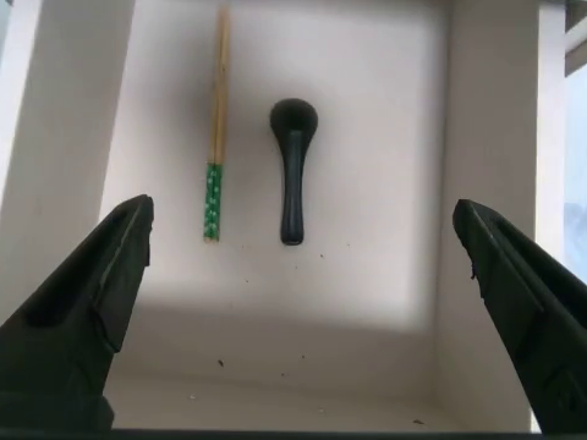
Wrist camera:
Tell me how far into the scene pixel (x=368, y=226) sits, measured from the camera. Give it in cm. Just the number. 40.5
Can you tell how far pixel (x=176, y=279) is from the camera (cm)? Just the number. 38.3
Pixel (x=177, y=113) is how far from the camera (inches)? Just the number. 15.9
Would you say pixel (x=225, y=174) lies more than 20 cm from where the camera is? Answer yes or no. Yes.
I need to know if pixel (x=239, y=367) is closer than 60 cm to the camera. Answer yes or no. Yes.
